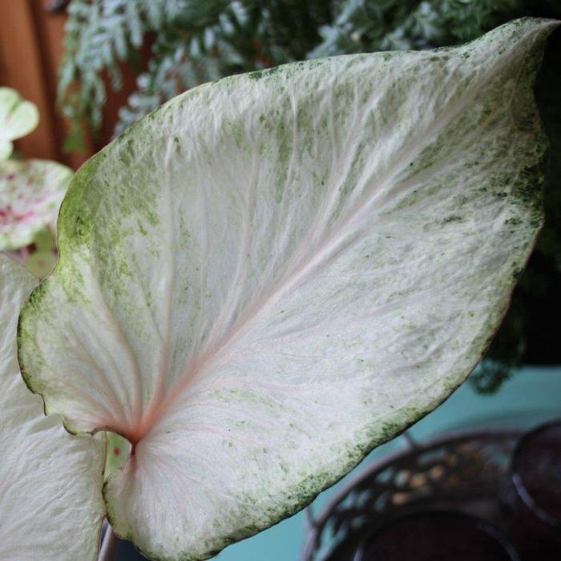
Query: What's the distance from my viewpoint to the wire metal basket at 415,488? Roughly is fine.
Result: The camera is 95 centimeters from the wire metal basket at 415,488.
